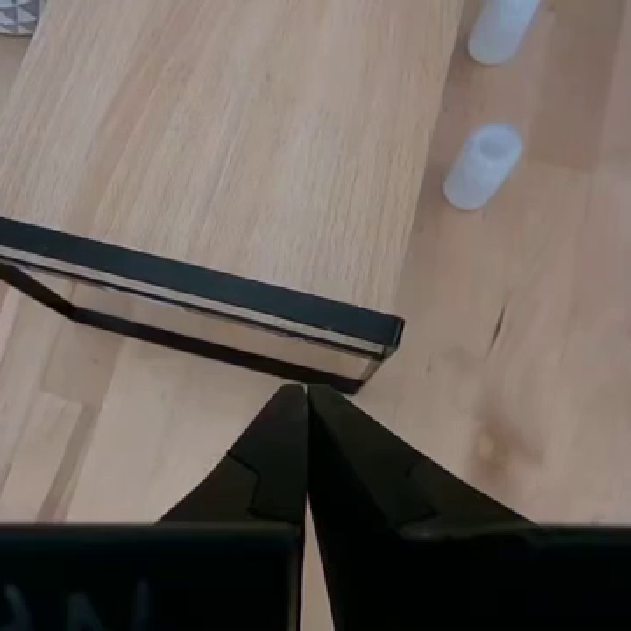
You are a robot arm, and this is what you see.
> Along its longest axis, how long is the white bottle at pixel (484, 163)?
A) 4.0 centimeters
B) 6.3 centimeters
C) 10.0 centimeters
D) 2.5 centimeters
B) 6.3 centimeters
> Check whether the white bottle at pixel (484, 163) measures more than 4.3 centimeters from side to side.
A) Yes
B) No
B) No
